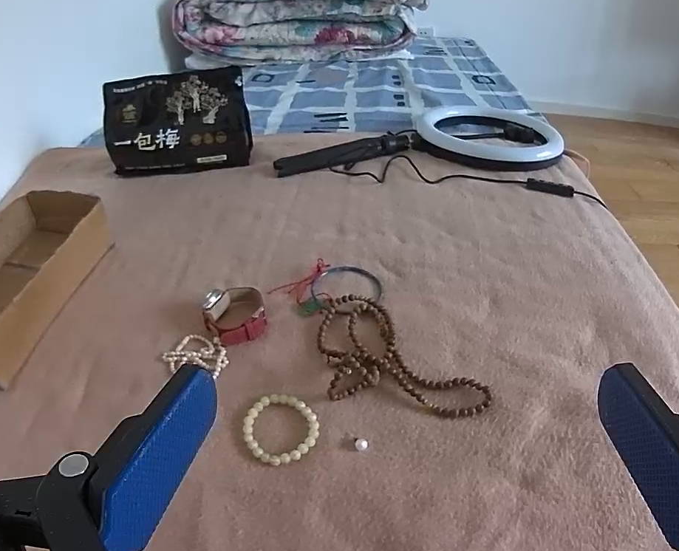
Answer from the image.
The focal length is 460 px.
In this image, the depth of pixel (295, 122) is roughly 83.6 cm.
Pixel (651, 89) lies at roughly 154.5 cm from the camera.
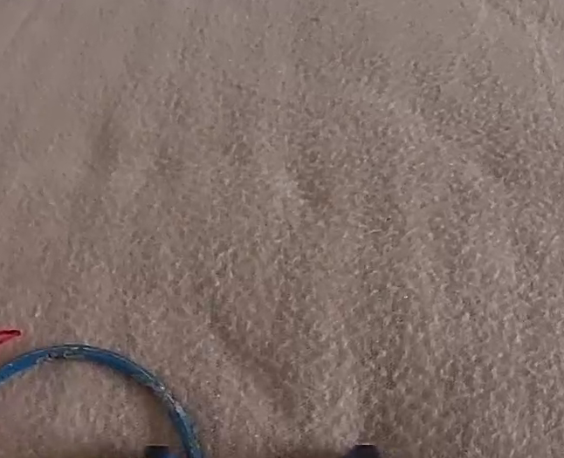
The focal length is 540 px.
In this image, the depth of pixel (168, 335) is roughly 13.1 cm.
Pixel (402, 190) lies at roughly 15.4 cm from the camera.
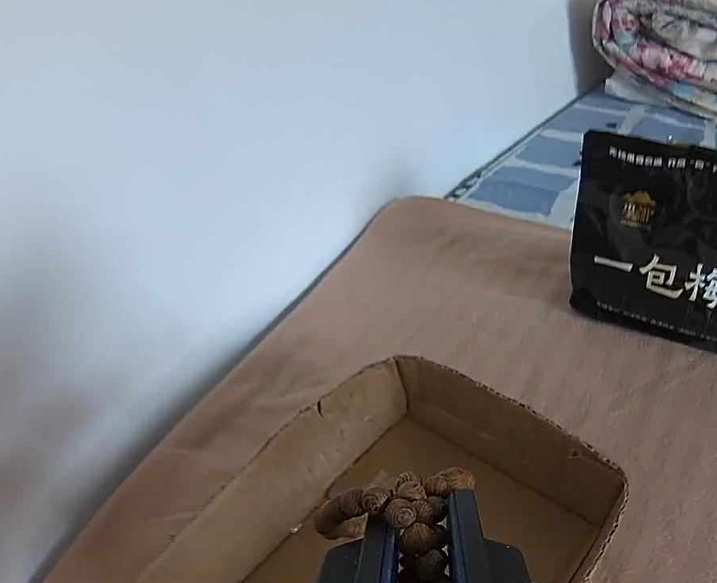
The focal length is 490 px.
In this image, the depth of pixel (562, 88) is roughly 86.6 cm.
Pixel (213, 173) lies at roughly 38.4 cm from the camera.
